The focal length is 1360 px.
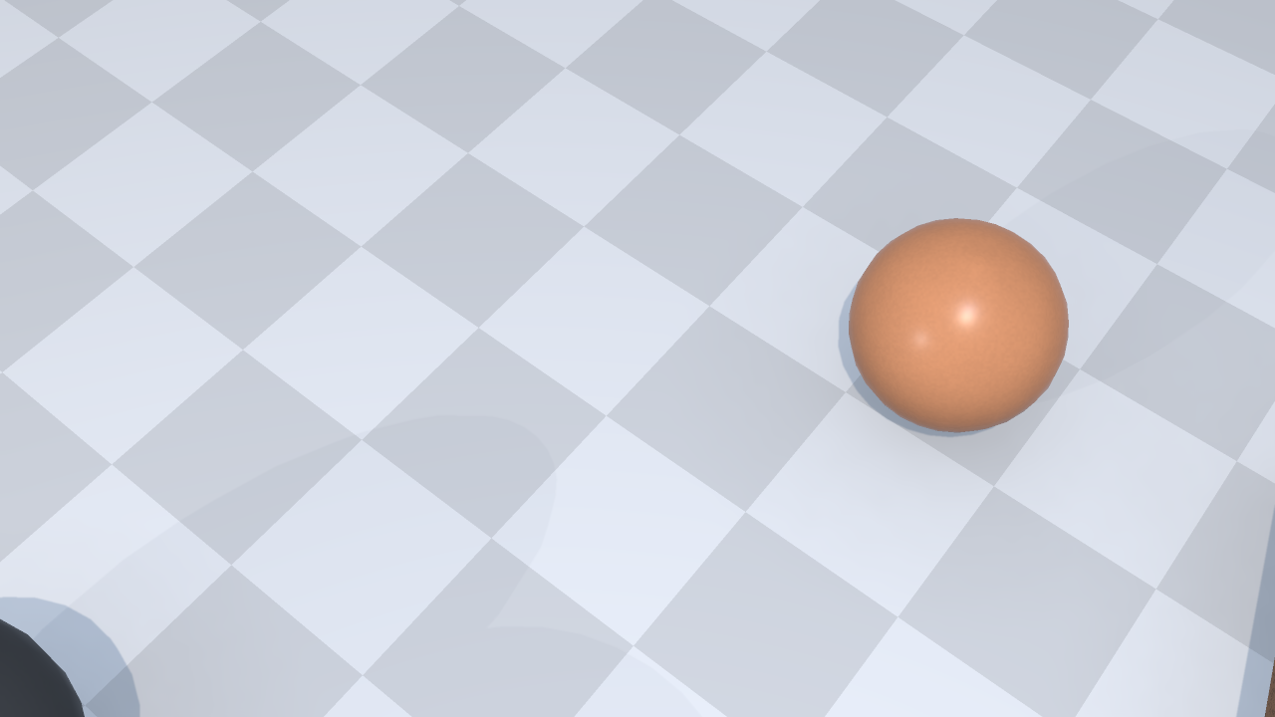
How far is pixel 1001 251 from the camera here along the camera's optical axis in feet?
0.843

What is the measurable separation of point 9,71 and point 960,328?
244 millimetres

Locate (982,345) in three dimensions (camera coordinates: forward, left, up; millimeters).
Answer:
(252, -64, 2)

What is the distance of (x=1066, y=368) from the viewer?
0.293 meters

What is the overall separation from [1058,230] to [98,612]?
0.222 metres

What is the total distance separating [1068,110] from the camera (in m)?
0.334

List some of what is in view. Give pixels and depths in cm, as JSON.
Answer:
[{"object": "ball", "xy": [958, 325], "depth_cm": 25.2}]

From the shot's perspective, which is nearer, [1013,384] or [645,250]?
[1013,384]

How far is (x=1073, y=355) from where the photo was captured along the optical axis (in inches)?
11.60

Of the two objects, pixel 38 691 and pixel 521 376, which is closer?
pixel 38 691

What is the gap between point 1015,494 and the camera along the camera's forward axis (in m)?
0.276

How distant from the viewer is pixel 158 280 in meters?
0.306

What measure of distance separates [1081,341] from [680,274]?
0.291 ft

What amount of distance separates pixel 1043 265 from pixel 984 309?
0.019 m

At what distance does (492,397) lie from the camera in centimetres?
28.9

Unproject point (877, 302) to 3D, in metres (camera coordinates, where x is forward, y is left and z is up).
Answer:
(0.262, -0.046, 0.011)

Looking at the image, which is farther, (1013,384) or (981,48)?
(981,48)

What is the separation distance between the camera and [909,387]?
0.260 meters
